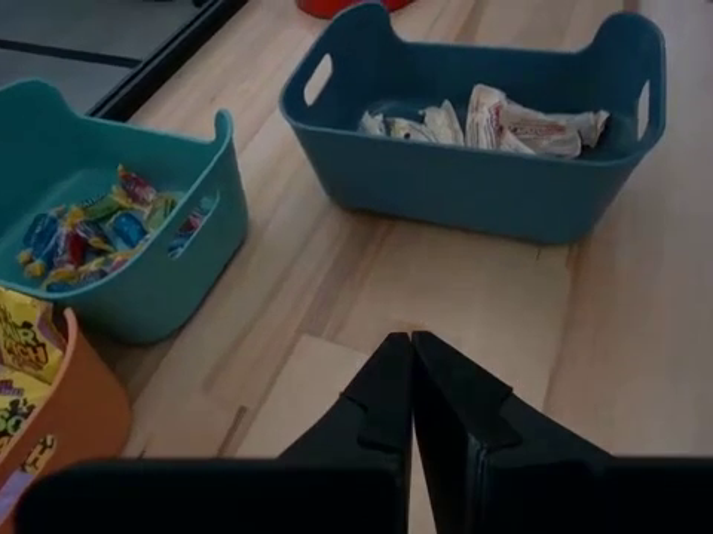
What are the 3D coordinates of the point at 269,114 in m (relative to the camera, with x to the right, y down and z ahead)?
(-0.074, -0.129, 0.408)

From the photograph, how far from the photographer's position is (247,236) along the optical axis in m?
0.330

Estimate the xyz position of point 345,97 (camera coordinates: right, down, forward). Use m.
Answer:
(-0.008, -0.125, 0.355)

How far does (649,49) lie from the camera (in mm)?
272

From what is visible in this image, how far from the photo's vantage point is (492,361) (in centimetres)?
25.4

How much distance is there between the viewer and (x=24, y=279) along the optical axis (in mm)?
322

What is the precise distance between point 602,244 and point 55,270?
1.143ft

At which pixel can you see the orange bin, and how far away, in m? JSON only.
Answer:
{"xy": [104, 423], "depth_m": 0.230}

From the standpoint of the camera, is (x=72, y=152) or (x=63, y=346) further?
(x=72, y=152)

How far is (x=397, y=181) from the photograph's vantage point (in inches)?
11.09

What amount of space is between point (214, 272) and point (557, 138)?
25.1 cm

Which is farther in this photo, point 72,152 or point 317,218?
point 72,152

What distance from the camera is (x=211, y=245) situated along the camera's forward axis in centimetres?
28.4

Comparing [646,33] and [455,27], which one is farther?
[455,27]

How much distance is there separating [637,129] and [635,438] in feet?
0.649

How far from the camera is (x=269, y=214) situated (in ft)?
1.113

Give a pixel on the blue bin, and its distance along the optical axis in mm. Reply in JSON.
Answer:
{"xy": [477, 187], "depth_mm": 261}

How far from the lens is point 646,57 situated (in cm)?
27.6

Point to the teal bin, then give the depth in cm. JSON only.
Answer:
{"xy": [171, 282], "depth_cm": 25.8}

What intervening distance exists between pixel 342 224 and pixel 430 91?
0.139 meters
